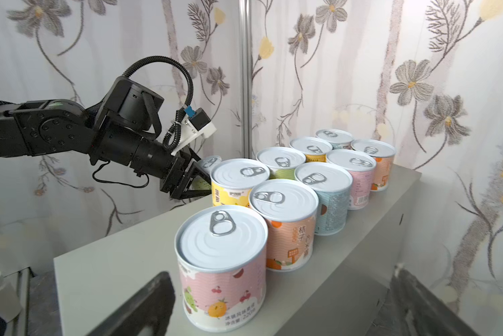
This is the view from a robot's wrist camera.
1. In order to align with the silver-lidded can at [327, 178], should the arm translate left or right?
right
2. Q: how far are the fingertips from the pink can at [220, 238], in inches?
4 inches
3. I need the approach-axis distance from the fingertips to the silver-lidded can at [327, 178]. In inches, please.
7 inches
